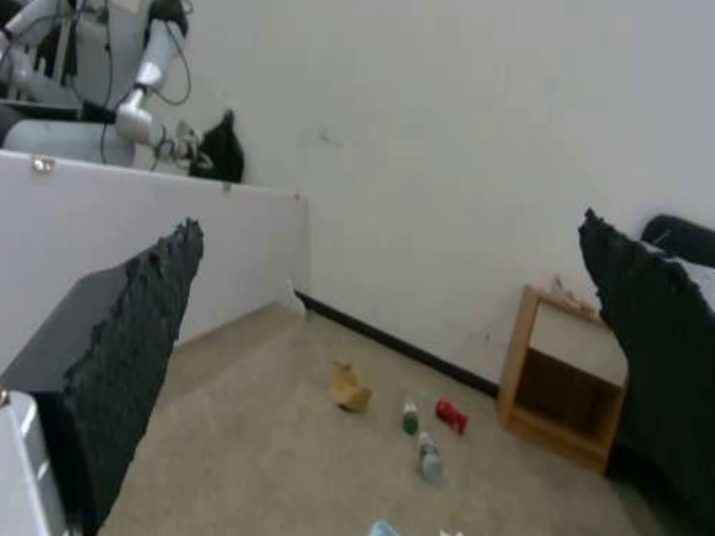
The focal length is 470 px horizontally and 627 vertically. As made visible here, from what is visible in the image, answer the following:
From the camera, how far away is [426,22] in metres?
2.150

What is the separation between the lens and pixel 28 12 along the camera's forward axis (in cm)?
159.2

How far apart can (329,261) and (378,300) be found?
0.926ft

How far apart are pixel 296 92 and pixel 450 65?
2.480 feet

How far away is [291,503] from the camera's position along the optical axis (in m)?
1.040

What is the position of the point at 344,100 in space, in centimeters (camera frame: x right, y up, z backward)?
(-6.6, 61.4, -225.9)

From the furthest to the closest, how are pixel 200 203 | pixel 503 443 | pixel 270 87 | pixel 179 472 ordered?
pixel 270 87 > pixel 503 443 > pixel 200 203 > pixel 179 472

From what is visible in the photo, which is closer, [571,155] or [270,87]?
[571,155]

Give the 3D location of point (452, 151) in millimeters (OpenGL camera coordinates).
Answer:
(442, 408, -2162)

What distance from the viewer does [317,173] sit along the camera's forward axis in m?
2.309

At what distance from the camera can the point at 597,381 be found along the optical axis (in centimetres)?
188.6

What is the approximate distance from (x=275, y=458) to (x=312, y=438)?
158mm

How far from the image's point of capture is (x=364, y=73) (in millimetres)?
2230

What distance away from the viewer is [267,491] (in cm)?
105.0

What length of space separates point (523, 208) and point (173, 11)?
5.073 feet

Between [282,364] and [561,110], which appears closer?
[282,364]

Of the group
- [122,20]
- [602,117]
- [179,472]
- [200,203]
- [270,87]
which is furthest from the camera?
[270,87]

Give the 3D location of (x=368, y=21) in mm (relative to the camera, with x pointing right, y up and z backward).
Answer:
(50, 890, -2212)

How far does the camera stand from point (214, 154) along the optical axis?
93.07 inches

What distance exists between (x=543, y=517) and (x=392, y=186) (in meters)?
1.250

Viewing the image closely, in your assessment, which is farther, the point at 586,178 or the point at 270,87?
the point at 270,87

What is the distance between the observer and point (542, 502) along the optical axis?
1465mm

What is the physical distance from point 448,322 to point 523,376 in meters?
0.378
